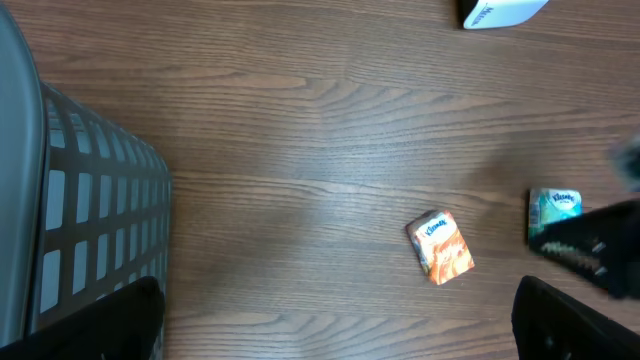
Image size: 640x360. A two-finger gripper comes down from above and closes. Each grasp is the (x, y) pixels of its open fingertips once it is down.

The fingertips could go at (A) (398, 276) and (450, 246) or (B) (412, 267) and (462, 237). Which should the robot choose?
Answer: B

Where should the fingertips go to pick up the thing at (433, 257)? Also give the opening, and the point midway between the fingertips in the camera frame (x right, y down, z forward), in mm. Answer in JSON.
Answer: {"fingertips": [[408, 265], [461, 227]], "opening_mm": 81, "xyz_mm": [140, 81, 398]}

